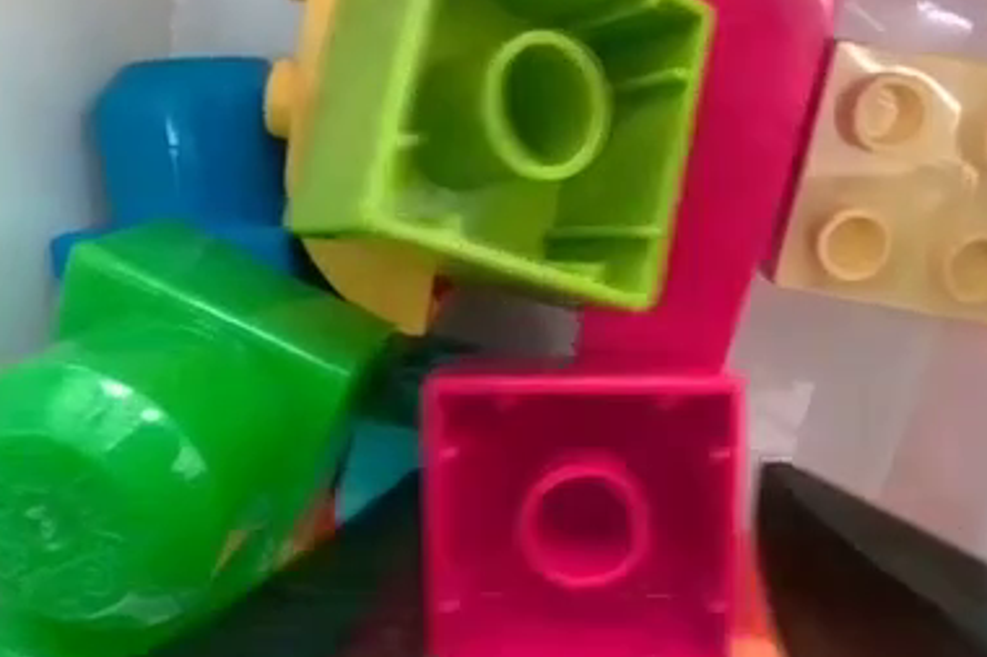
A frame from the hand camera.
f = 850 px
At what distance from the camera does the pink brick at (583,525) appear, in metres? 0.092
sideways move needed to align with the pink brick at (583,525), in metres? 0.006 left
